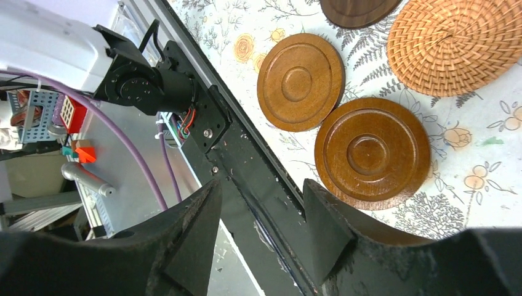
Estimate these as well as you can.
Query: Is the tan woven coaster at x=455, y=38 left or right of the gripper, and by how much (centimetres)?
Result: Right by 15.7 centimetres
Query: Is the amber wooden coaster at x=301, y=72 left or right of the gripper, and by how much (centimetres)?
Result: Right by 4.4 centimetres
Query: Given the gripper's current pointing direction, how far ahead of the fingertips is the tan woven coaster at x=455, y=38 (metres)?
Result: 0.126 metres
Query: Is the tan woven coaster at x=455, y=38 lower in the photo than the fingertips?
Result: No
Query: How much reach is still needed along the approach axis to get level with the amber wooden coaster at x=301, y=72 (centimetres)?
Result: 18.0 centimetres
